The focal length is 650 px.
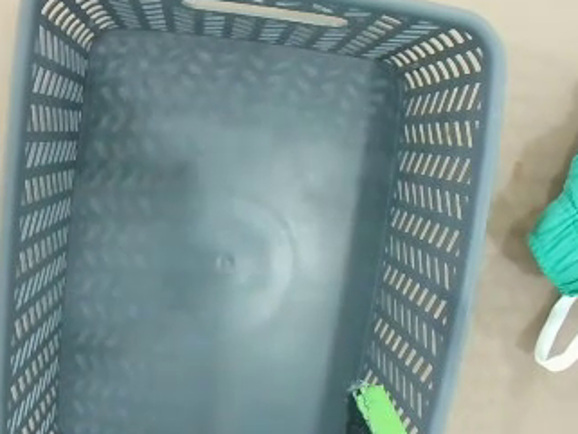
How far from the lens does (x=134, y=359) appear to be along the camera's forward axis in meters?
0.411

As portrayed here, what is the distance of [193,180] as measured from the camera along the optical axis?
400 millimetres

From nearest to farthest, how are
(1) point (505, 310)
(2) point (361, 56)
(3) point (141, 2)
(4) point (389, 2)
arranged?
(4) point (389, 2)
(3) point (141, 2)
(2) point (361, 56)
(1) point (505, 310)

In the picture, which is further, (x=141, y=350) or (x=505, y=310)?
(x=505, y=310)

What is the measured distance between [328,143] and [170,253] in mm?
121

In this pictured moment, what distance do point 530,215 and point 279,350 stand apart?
19.7 centimetres

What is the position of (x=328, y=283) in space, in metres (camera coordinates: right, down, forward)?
(0.026, 0.043, 0.421)

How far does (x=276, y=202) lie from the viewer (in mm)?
409

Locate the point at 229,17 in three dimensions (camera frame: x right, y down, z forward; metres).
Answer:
(-0.030, -0.106, 0.335)

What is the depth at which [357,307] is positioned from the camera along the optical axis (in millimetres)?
426

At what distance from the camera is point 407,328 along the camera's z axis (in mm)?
362

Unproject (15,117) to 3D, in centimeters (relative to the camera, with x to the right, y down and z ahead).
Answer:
(-12.1, -4.5, 27.0)

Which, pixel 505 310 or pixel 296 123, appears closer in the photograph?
pixel 296 123

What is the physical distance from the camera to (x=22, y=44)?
0.870 feet

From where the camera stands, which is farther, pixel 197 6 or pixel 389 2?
pixel 197 6

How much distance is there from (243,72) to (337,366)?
201mm

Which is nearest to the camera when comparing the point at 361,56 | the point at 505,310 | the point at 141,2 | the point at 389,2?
the point at 389,2

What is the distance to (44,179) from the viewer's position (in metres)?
0.318

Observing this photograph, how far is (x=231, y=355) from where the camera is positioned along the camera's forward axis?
16.52 inches

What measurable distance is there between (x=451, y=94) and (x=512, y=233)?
14.3 cm

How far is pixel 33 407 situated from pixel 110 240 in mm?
116

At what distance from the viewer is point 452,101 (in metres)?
0.338

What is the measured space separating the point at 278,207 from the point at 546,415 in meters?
0.267
